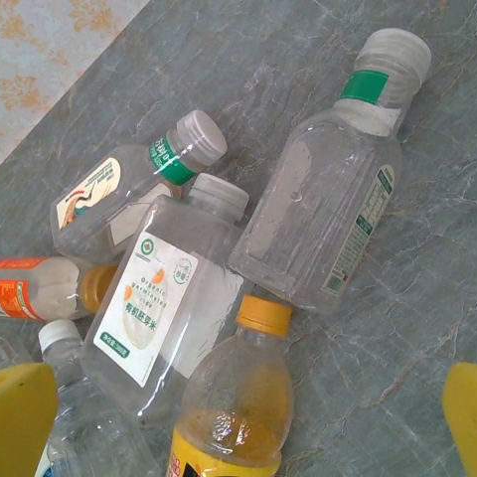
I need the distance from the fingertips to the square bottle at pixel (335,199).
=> 12.4 centimeters
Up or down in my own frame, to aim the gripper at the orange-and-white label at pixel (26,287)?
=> down
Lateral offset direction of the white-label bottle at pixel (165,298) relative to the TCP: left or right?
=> left
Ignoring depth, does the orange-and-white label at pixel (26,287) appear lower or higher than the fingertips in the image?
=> higher
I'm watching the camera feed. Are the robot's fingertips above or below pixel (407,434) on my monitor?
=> above
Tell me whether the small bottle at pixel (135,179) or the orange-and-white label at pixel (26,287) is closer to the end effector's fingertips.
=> the small bottle
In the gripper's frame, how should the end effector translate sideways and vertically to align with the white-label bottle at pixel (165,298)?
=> 5.3 centimeters left, then 7.3 centimeters down
